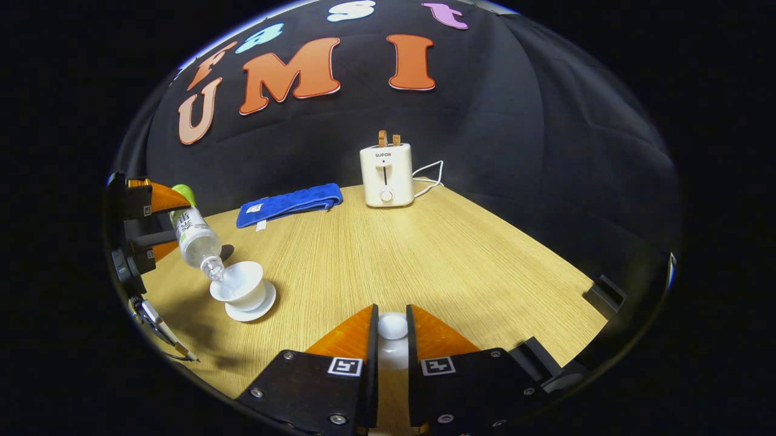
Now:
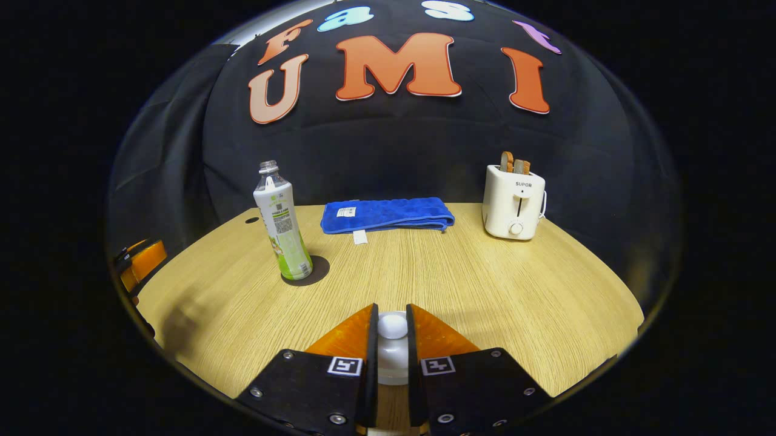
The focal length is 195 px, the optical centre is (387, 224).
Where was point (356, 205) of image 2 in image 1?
[264, 201]
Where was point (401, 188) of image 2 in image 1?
[299, 181]
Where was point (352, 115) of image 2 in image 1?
[254, 125]
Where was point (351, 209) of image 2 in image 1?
[258, 205]
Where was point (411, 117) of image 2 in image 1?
[298, 118]
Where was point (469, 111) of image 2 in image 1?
[351, 102]
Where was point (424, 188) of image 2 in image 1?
[319, 177]
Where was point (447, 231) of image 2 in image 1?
[332, 209]
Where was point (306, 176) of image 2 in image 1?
[226, 185]
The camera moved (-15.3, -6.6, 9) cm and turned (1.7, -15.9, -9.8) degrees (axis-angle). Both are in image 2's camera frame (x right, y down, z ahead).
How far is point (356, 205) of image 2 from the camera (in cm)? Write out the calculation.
Match in image 1: (264, 201)
Lens distortion: too large to triangulate
Depth by eye ≈ 62.2 cm
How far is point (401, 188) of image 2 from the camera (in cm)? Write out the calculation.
Match in image 1: (299, 181)
Lens distortion: too large to triangulate
Depth by eye ≈ 66.3 cm
